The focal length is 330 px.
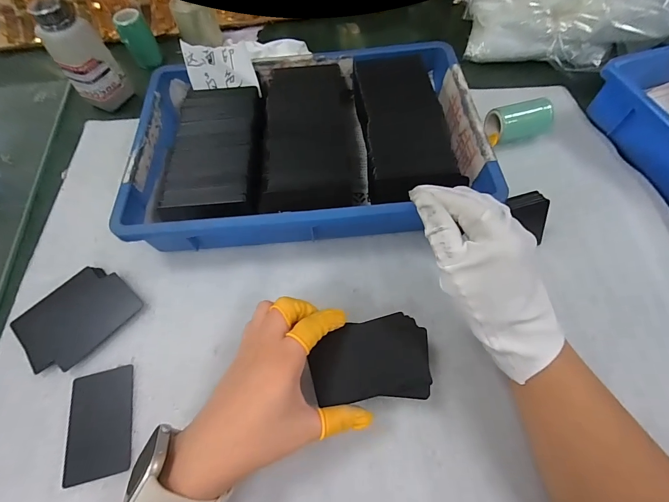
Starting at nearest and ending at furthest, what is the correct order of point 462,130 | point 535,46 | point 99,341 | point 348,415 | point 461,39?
point 348,415, point 99,341, point 462,130, point 535,46, point 461,39

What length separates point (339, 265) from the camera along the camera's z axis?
0.346 meters

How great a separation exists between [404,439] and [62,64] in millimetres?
564

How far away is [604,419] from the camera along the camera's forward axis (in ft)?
0.736

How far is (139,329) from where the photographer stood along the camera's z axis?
31.6 centimetres

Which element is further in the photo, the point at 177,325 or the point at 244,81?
the point at 244,81

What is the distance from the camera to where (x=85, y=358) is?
0.992ft

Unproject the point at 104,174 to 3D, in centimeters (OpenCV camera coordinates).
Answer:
(-30.3, -10.0, 42.8)

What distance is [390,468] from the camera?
26.0cm

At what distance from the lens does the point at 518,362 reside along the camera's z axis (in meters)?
0.228

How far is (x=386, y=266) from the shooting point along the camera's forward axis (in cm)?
34.5

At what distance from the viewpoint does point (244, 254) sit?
35.8 cm

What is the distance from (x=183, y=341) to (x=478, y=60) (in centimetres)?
52.6

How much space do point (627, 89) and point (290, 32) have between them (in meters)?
0.462

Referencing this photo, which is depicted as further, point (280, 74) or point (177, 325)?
point (280, 74)

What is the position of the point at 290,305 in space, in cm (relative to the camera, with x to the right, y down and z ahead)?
(-3.3, 4.1, 24.5)

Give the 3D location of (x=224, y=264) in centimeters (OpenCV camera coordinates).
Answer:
(-11.9, 1.5, 35.0)

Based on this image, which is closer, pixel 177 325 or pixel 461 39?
pixel 177 325

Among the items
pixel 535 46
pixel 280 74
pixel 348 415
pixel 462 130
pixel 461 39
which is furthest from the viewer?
pixel 461 39

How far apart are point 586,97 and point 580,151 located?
103mm

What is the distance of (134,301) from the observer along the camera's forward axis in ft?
1.062

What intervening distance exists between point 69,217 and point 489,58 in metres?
0.592

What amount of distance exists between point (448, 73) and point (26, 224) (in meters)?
0.513
